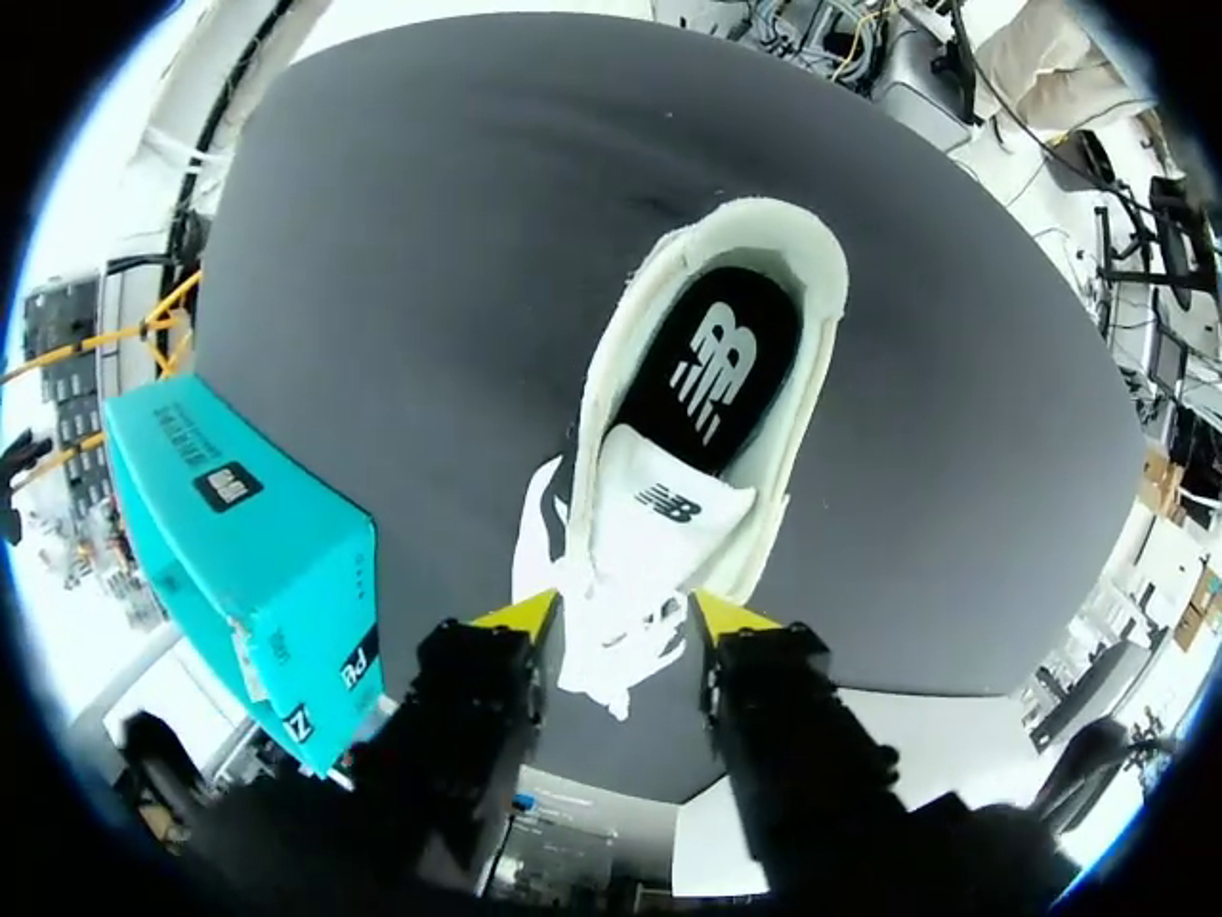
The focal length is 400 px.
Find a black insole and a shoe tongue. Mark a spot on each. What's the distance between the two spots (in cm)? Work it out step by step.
Black insole: pixel (715, 367), depth ≈ 16.6 cm
Shoe tongue: pixel (663, 514), depth ≈ 14.4 cm
Difference in the image plane ≈ 6.4 cm
Depth difference = 16.6 − 14.4 = 2.2 cm
Total distance = √(difference in the image plane² + depth difference²) = √(6.4² + 2.2²) = 6.8 cm
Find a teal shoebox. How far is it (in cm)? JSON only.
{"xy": [298, 610], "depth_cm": 19.2}
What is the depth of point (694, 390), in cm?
17.1
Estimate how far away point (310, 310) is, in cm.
23.5
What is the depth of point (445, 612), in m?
0.297
